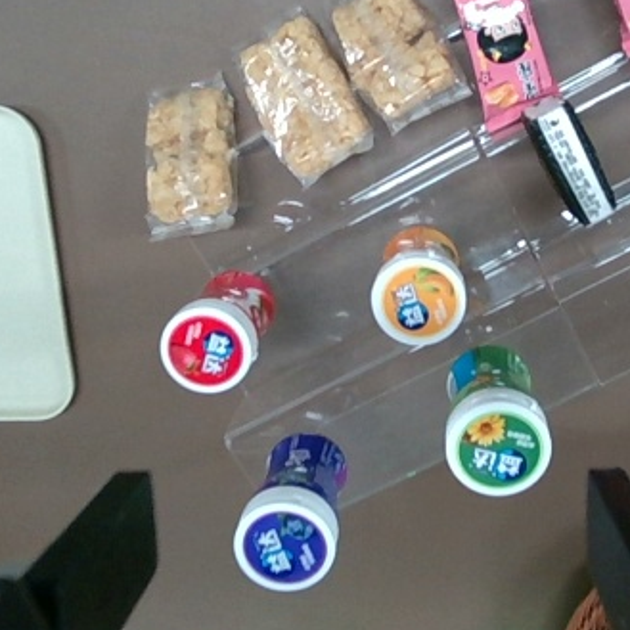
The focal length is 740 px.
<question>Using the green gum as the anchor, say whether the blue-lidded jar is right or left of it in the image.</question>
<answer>Left</answer>
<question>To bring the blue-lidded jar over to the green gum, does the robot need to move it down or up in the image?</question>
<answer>Up</answer>
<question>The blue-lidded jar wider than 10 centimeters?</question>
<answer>Nope</answer>
